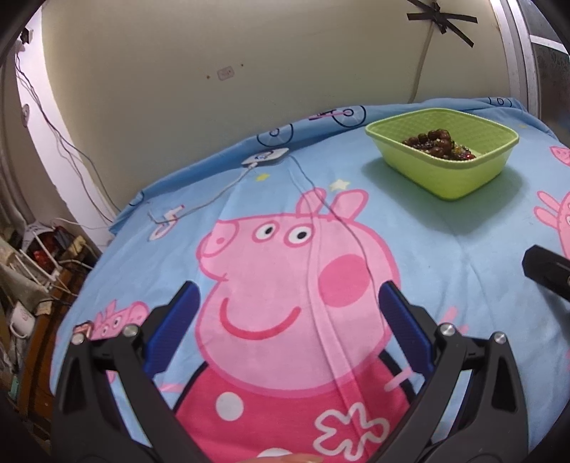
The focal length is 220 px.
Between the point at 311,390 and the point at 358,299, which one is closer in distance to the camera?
the point at 311,390

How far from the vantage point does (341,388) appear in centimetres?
10.2

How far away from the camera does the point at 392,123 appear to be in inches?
10.58

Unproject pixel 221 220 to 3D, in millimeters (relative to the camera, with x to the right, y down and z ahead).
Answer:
(-91, -7, 296)

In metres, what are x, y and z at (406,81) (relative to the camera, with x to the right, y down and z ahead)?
(0.256, -0.310, 0.347)

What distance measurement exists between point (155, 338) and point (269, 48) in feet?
1.551

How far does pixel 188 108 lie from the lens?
40.5 cm

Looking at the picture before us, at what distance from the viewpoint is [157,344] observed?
63 mm

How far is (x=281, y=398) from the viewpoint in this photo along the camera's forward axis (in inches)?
4.25

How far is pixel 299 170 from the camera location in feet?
1.128

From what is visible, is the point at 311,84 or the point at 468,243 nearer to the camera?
the point at 468,243

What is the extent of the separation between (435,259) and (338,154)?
24.5 centimetres

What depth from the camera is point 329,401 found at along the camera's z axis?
0.098 meters

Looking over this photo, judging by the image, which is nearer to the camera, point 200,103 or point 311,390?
point 311,390

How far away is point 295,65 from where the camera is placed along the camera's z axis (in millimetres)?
352

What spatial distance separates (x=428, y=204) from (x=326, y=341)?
0.530 feet

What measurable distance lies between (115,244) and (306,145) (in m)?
0.491

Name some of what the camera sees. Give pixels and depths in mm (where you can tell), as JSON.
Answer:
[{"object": "blanket", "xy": [463, 285], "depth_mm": 115}, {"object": "green basket", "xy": [499, 167]}]
